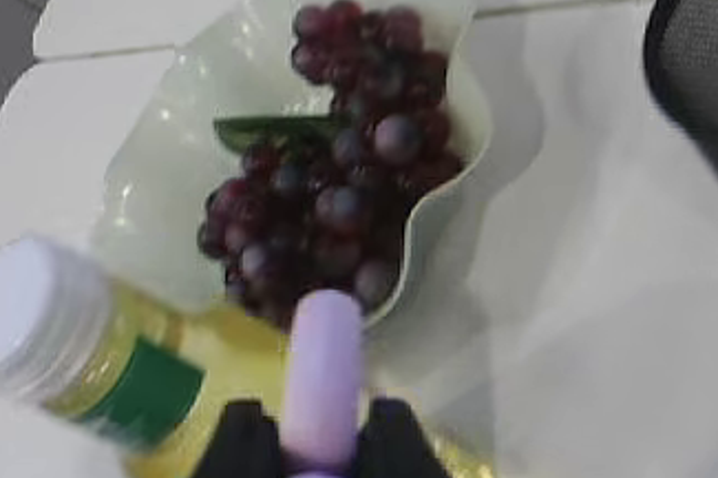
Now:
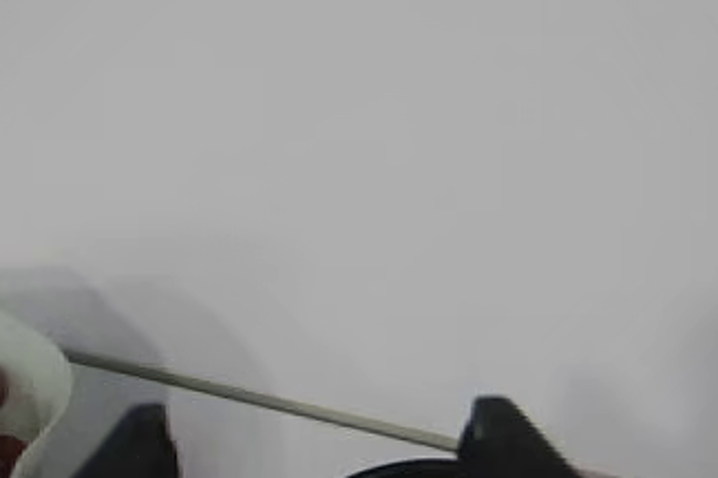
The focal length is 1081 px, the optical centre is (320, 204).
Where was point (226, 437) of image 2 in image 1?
[582, 35]
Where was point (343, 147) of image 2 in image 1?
out of view
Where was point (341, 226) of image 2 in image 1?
out of view
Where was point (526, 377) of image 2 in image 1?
out of view
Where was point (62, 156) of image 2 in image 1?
out of view
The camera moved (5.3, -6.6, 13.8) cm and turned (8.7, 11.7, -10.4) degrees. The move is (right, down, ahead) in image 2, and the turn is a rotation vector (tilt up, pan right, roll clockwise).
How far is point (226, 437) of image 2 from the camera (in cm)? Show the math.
Same point in image 1: (582, 35)
Lens distortion: small
Corrected for the turn = (582, 35) rotated by (-8.7, -11.7, 10.4) degrees = (366, 231)
Disparity in y = 231 - 437 = -206 px
Pixels from centre = 231 - 204 = 27 px
Depth = (focal length × move down - pixels from centre × move ahead) / disparity = (1081 × (-6.6) - 27 × 13.8) / (-206) = (-7134.6 - 372.6) / (-206) = -7507.2 / (-206) = 36.4 cm
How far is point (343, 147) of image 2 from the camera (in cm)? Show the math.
Same point in image 1: out of view, so can't triangulate
Estimated depth ≈ 43.4 cm
